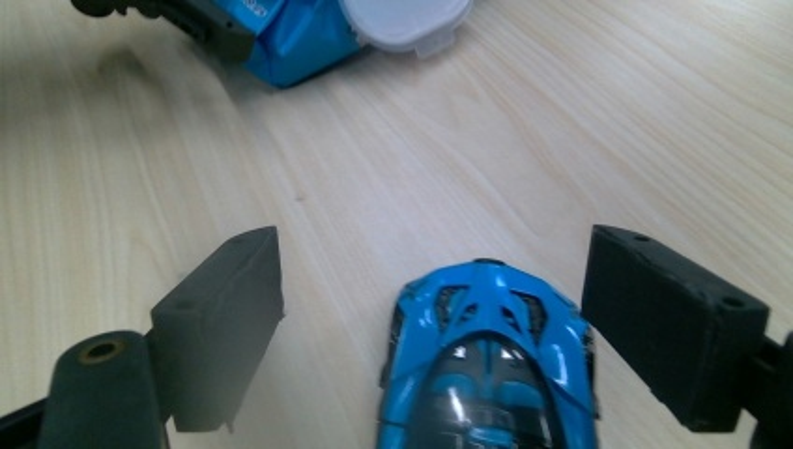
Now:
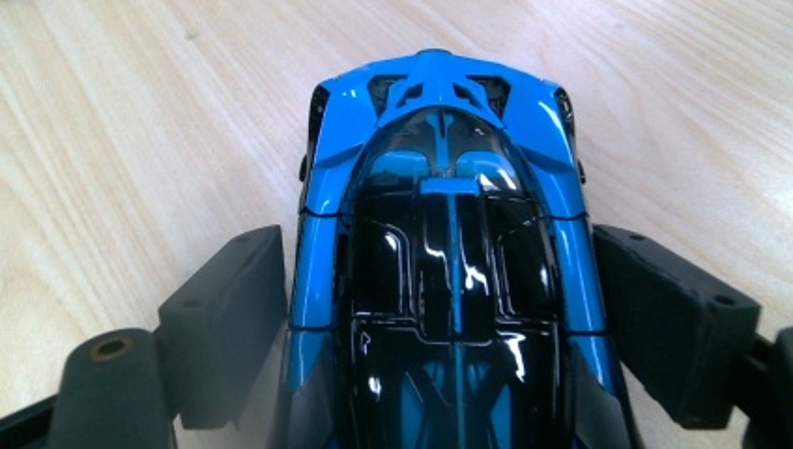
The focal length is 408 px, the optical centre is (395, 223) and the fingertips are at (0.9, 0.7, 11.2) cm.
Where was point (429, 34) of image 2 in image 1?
[489, 213]
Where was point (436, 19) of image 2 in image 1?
[496, 198]
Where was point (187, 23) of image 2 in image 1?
[297, 185]
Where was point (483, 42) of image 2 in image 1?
[535, 225]
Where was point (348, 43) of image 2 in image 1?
[422, 217]
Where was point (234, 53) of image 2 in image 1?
[331, 218]
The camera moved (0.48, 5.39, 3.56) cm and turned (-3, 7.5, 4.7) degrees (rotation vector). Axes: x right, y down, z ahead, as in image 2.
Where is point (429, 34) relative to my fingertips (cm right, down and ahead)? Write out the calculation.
Same point in image 1: (489, 213)
Lens distortion: small
Corrected for the turn = (489, 213) rotated by (3, -7.5, -4.7) degrees = (432, 187)
Shift in y = 187 - 34 = 153 px
Pixels from centre = 187 - 223 = -36 px
Depth = (focal length * move down - pixels from centre * move ahead) / shift = (408 * 5.39 - (-36) * 3.56) / 153 = (2199.12 - (-128.16)) / 153 = 2327.28 / 153 = 15.2 cm
Right of the camera = (x - centre x) * depth / focal length = (429 - 395) * 15.2 / 408 = 1.3 cm
Down from the camera = (y - centre y) * depth / focal length = (34 - 223) * 15.2 / 408 = -7.0 cm
From the fingertips = (right, down, depth) - fingertips = (1.3, -7.0, 15.2) - (0.9, 0.7, 11.2) = (0.4, -7.7, 4.0) cm
Between the fingers? no
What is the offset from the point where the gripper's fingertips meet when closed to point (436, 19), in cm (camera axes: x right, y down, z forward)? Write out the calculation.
Same point in image 1: (496, 198)
Lens distortion: small
Corrected for the turn = (496, 198) rotated by (3, -7.5, -4.7) degrees = (438, 171)
Shift in y = 171 - 19 = 152 px
Pixels from centre = 171 - 223 = -52 px
Depth = (focal length * move down - pixels from centre * move ahead) / shift = (408 * 5.39 - (-52) * 3.56) / 152 = (2199.12 - (-185.12)) / 152 = 2384.24 / 152 = 15.7 cm
Right of the camera = (x - centre x) * depth / focal length = (436 - 395) * 15.7 / 408 = 1.6 cm
Down from the camera = (y - centre y) * depth / focal length = (19 - 223) * 15.7 / 408 = -7.8 cm
From the fingertips = (right, down, depth) - fingertips = (1.6, -7.8, 15.7) - (0.9, 0.7, 11.2) = (0.7, -8.5, 4.5) cm
Between the fingers? no
